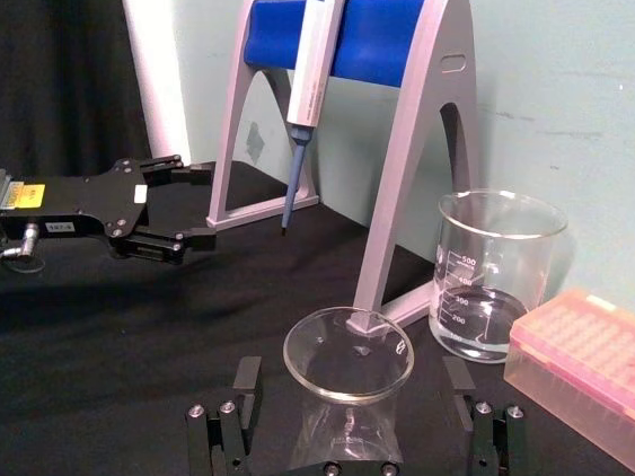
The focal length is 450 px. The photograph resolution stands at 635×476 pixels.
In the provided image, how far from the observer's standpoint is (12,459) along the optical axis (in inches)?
11.27

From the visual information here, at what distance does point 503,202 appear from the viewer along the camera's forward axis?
0.371m

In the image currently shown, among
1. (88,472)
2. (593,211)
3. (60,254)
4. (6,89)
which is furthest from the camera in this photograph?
(6,89)

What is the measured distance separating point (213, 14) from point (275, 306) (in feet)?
2.005

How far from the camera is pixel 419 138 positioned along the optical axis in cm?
32.2

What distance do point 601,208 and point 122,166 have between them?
1.257ft

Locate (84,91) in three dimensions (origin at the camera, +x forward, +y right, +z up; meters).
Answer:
(0.919, -0.481, 0.302)

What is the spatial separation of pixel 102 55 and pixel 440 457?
977 mm

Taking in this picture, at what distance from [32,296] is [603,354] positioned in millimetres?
498

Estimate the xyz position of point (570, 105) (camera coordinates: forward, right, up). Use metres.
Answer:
(0.333, 0.195, 0.102)

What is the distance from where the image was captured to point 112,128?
98.6cm

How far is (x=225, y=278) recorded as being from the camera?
0.474 metres

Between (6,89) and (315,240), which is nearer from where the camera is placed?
(315,240)

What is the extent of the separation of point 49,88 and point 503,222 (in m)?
0.887

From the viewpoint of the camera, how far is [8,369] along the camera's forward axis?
1.169 ft

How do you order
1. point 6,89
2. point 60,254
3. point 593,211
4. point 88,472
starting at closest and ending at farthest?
1. point 88,472
2. point 593,211
3. point 60,254
4. point 6,89

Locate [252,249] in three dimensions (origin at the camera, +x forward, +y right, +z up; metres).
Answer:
(0.531, -0.077, -0.014)

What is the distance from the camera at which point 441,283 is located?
13.97 inches

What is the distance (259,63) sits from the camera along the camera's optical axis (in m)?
0.490

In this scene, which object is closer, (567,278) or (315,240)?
(567,278)

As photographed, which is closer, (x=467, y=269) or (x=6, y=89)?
(x=467, y=269)

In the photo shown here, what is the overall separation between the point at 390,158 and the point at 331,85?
0.287m

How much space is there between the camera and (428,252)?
1.659 ft
